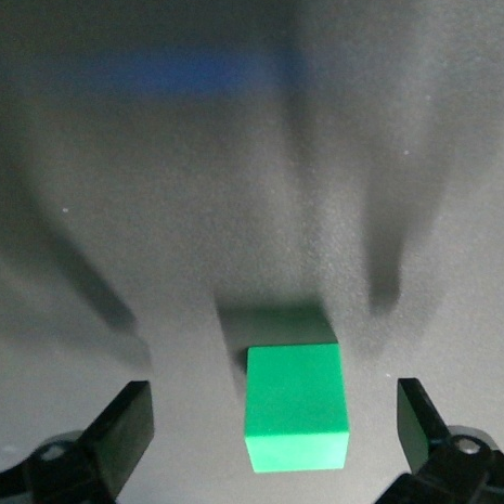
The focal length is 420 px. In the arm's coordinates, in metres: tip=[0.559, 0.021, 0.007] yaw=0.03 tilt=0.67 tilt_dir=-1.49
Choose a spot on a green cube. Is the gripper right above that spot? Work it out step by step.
Green cube: at (297, 428)
Going straight down, the gripper lands at: (276, 407)
Offset right in the image ≈ 0.008 m
Offset up in the image ≈ 0.020 m (as if seen from straight overhead; perspective puts the point's pixel below the landing spot)
Image right, in the arm's axes = (cos(yaw), sin(yaw)) = (cos(0.03), sin(0.03)) = (1.000, 0.030)
Image up, in the arm's axes = (-sin(yaw), cos(yaw)) = (-0.030, 1.000)
Move = offset right * image right + offset up * image up = 0.008 * (1.000, 0.030) + 0.020 * (-0.030, 1.000) = (0.007, 0.020) m
Target = tip + move = (0.559, 0.021) + (0.007, 0.020) = (0.566, 0.041) m
Length of the move = sqrt(0.007^2 + 0.020^2) = 0.021 m
Lined up (within 0.02 m)? 0.021 >= 0.02, so no
